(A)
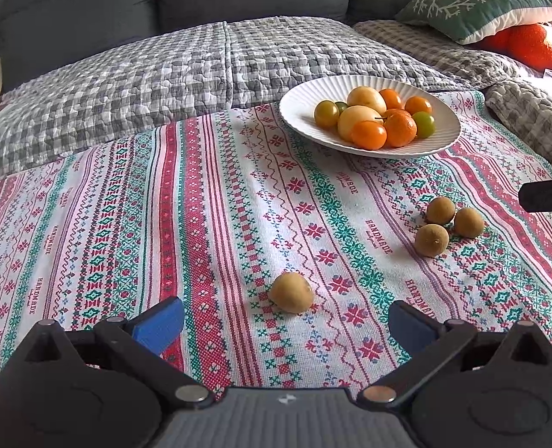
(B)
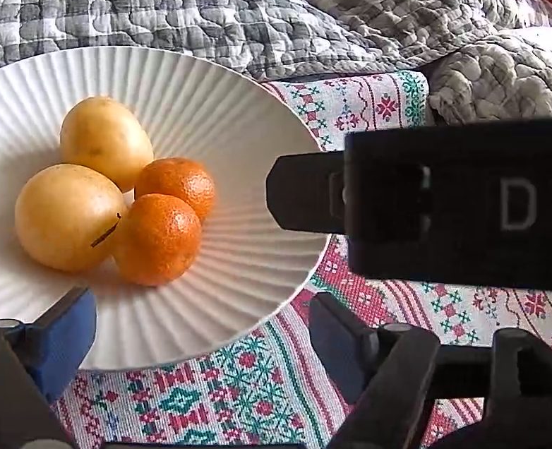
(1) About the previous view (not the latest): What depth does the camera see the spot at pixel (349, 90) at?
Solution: About 398 millimetres
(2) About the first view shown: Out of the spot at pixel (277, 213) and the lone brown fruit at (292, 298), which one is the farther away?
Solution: The spot at pixel (277, 213)
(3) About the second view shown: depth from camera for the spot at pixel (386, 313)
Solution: About 240 millimetres
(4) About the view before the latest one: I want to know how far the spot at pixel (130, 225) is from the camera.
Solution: About 276 millimetres
